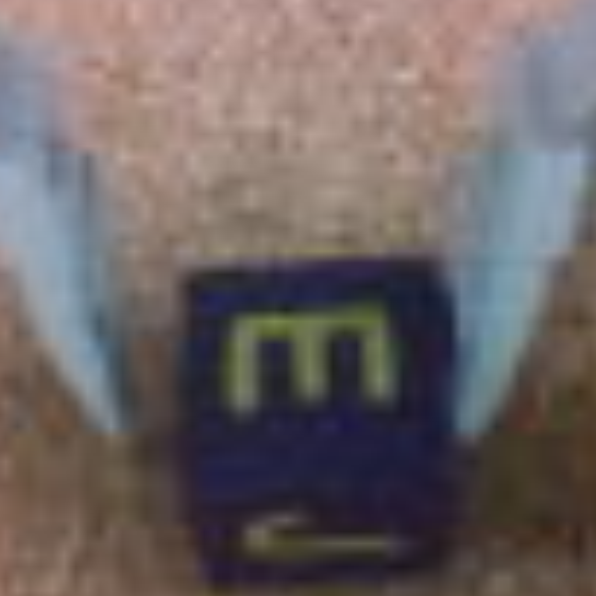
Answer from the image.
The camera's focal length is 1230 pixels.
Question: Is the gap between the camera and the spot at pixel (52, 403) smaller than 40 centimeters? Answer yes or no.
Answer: Yes

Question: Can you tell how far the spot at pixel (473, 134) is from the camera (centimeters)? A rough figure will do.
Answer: 20 centimeters

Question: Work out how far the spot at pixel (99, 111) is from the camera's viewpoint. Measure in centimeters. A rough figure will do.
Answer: 21 centimeters

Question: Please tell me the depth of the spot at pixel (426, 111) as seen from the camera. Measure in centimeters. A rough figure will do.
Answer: 21 centimeters

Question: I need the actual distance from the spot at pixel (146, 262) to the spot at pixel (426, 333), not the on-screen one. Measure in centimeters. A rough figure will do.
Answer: 6 centimeters

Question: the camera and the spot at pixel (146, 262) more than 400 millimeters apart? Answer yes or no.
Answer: No

